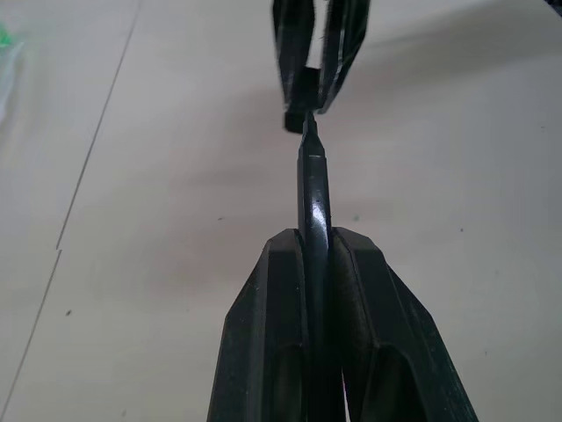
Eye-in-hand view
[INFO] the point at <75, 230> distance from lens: 24 centimeters
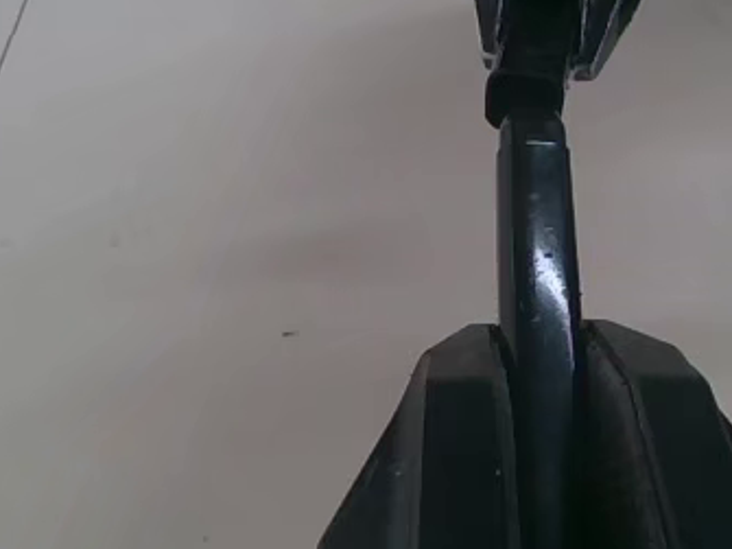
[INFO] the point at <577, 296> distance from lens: 9 centimeters
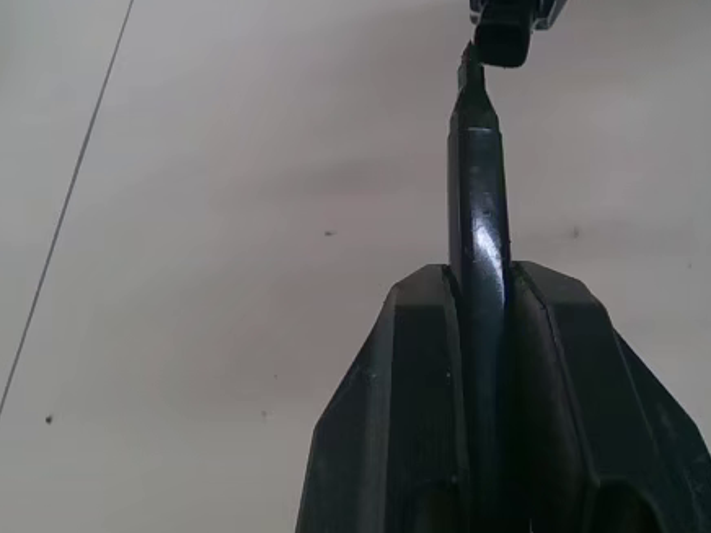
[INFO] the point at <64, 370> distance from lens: 23 centimeters
